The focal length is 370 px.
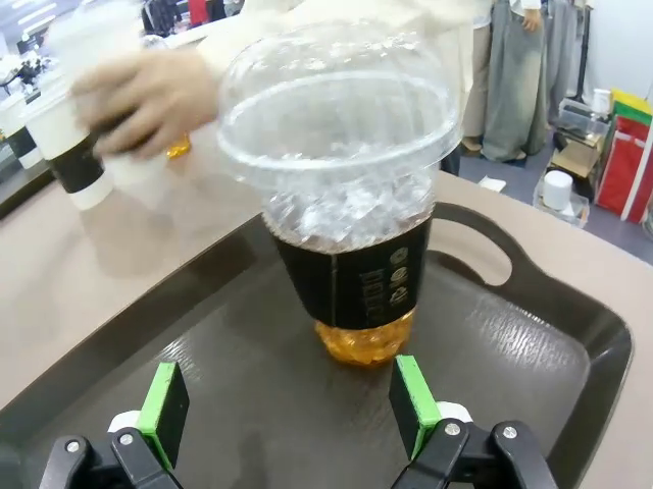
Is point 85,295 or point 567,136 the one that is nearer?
point 85,295

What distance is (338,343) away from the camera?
199 mm

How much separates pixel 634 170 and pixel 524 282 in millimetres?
1800

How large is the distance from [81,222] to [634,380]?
0.584m

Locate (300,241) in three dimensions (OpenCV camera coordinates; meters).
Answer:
(-0.010, -0.005, 0.137)

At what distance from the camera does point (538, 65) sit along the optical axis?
145.9 cm

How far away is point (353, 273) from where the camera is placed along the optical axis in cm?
14.3

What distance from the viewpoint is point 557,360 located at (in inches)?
7.70

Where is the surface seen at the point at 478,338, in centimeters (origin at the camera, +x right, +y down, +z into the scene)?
(9.6, 5.4, 21.9)

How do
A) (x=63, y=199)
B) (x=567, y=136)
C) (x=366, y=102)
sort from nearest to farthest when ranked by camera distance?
(x=366, y=102) < (x=63, y=199) < (x=567, y=136)

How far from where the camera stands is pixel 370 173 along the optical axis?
10.7 centimetres

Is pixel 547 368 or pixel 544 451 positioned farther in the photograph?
pixel 547 368

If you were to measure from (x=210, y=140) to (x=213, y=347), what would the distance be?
36.0 centimetres

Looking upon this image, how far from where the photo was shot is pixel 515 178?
1.797m

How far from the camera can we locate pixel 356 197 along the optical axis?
122 mm

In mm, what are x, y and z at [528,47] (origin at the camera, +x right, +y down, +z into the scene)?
(956, -989, 1383)

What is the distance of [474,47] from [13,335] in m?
2.014

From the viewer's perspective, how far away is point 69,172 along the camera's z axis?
38.1cm

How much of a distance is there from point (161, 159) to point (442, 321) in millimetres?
444

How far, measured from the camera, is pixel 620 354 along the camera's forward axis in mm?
167

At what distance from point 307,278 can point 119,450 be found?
10.0cm

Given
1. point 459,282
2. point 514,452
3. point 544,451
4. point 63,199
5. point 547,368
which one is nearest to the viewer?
point 514,452

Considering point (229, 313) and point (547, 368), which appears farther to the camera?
point (229, 313)
